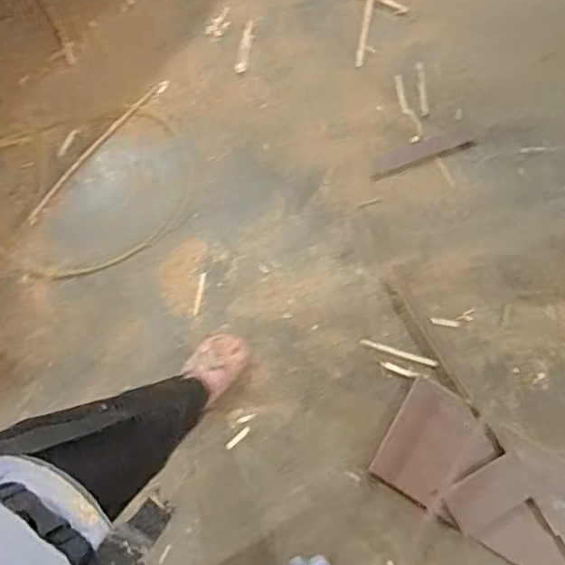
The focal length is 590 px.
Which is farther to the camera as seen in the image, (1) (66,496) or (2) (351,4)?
(2) (351,4)

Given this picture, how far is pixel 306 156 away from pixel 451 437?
68.1 centimetres

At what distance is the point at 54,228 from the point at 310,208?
0.586 m

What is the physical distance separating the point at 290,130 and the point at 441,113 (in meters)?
0.376

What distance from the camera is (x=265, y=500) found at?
3.886 ft

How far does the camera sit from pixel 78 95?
1.403m

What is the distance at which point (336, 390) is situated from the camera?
1.241 meters

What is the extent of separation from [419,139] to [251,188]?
42.2 cm

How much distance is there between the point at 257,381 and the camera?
1.247 meters

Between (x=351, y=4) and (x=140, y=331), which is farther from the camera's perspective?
(x=351, y=4)

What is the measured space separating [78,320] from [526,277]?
993mm

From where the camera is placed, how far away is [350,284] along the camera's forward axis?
4.285 ft

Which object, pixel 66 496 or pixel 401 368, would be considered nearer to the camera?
pixel 66 496

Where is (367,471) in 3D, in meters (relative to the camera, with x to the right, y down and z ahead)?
(0.164, 0.365, 1.187)

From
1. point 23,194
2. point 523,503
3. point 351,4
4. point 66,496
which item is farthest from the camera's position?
point 351,4

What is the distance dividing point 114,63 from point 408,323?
0.950 metres

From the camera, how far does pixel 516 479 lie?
1171mm

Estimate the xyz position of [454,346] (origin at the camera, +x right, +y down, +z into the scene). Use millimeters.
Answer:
(359, 132, 1266)

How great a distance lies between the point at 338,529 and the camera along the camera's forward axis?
3.818 ft

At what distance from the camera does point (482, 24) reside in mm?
1525

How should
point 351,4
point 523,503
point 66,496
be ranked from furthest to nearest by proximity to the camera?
1. point 351,4
2. point 523,503
3. point 66,496

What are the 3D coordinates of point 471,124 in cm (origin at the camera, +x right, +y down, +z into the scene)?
(45.8, -38.5, 142.3)

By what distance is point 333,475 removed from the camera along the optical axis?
1.191m
